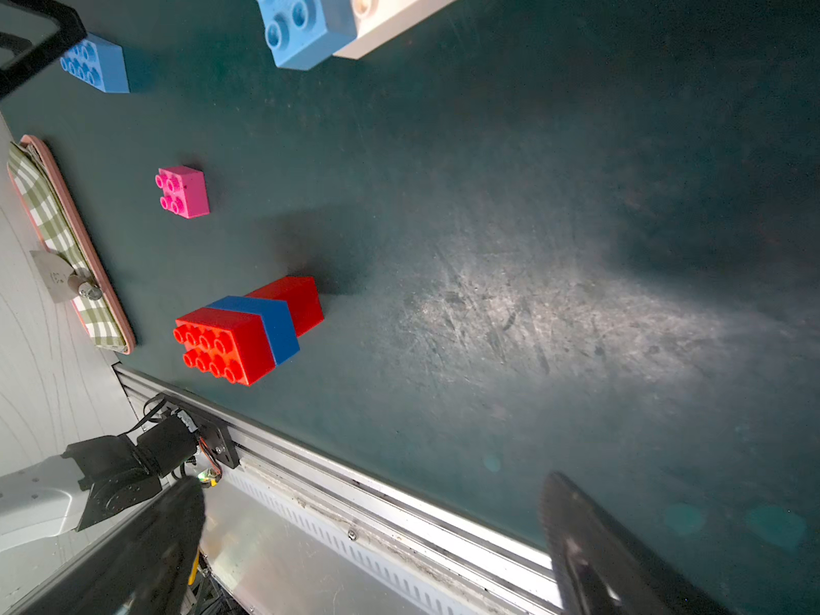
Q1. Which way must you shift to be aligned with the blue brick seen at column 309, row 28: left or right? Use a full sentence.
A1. To line up with the blue brick seen at column 309, row 28, the gripper must shift left.

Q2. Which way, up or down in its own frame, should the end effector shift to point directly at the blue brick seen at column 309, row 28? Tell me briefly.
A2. The gripper should go up.

